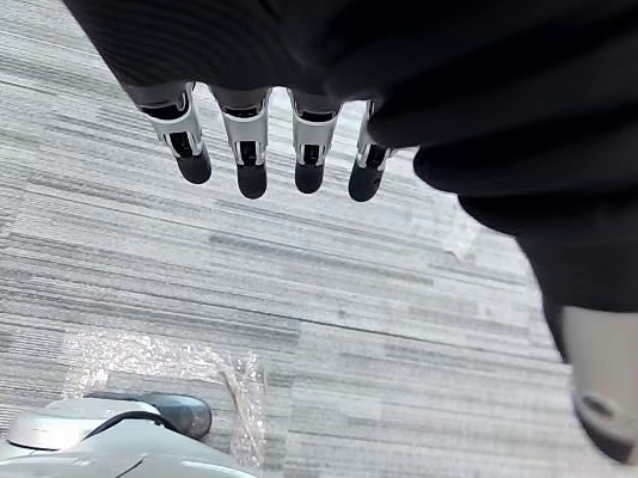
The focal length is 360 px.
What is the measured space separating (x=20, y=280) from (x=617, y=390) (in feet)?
2.021

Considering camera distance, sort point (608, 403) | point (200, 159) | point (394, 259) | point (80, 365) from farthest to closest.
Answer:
point (394, 259) → point (80, 365) → point (200, 159) → point (608, 403)

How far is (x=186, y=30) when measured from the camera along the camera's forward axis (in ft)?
0.202

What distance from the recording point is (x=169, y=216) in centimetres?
54.2

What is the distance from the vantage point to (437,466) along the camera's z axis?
53.9cm

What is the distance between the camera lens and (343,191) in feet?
2.039

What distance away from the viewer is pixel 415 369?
1.859 ft

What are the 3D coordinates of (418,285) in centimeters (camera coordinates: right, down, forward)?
(16.9, 7.8, 60.5)

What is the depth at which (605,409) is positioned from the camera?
0.071m

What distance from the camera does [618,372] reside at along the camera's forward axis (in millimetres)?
65

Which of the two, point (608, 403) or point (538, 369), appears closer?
point (608, 403)

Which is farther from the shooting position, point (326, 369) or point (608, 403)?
point (326, 369)

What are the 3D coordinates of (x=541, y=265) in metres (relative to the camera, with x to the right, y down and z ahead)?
(0.038, 0.005, 0.060)

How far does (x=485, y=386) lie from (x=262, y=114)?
0.609 metres

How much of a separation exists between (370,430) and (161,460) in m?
0.447

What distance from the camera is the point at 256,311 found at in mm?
536

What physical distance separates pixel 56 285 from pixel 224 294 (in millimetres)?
217

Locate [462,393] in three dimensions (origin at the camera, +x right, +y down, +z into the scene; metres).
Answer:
(0.233, 0.250, 0.573)

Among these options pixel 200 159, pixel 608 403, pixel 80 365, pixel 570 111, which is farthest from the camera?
pixel 80 365

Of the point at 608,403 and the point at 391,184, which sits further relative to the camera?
the point at 391,184

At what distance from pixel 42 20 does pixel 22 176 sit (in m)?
0.257

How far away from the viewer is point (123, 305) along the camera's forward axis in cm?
50.2

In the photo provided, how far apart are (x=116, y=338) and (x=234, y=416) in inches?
7.53
